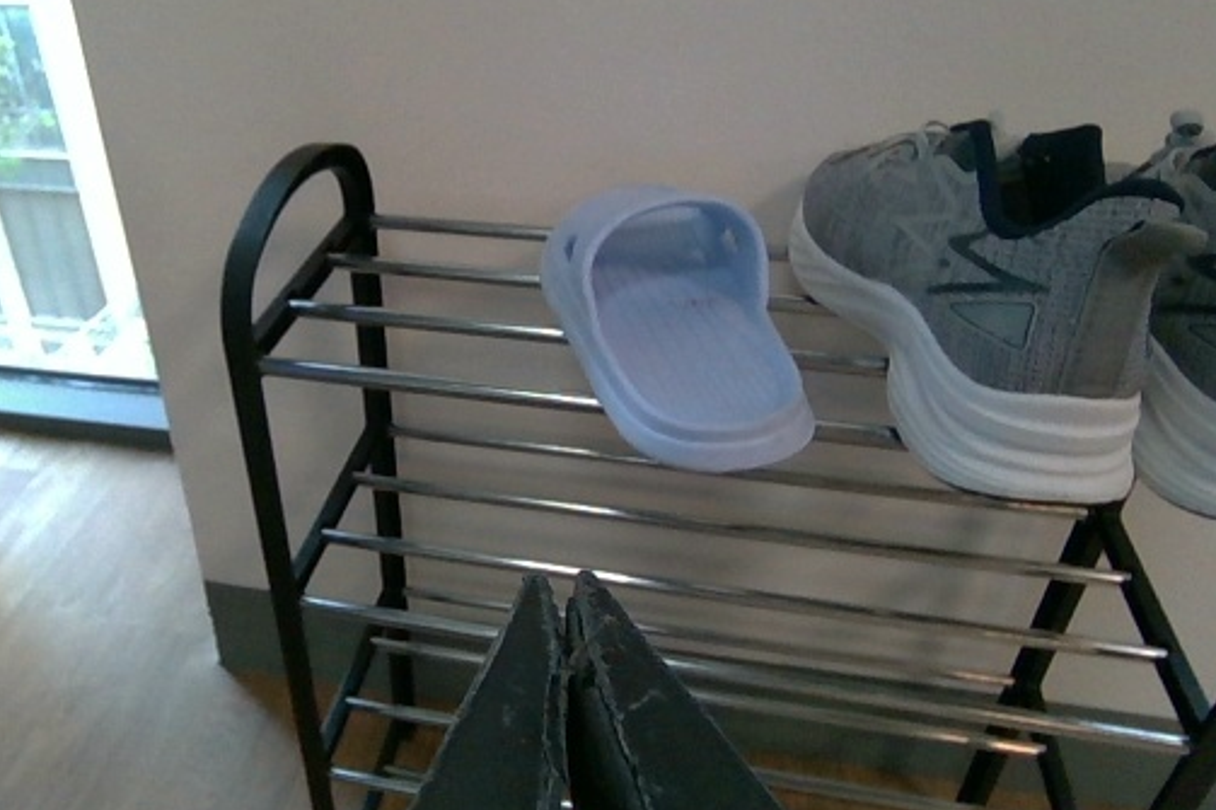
If the shoe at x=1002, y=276 and the slipper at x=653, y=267 are sorted by x with reverse=True, which ends up last, the shoe or the slipper?
Answer: the slipper
To guard the slipper against a sideways collision with the shoe, on which side of the slipper should a bumper go, right or left?
Answer: right
